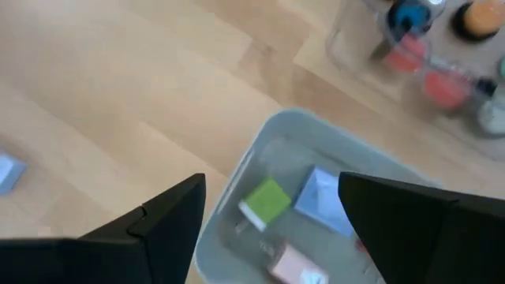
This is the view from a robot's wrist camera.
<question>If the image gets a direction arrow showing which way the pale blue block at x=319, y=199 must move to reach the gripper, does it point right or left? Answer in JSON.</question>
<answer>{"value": "left"}</answer>
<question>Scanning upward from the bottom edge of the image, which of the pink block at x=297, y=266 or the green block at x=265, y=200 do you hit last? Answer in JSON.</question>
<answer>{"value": "the green block"}</answer>
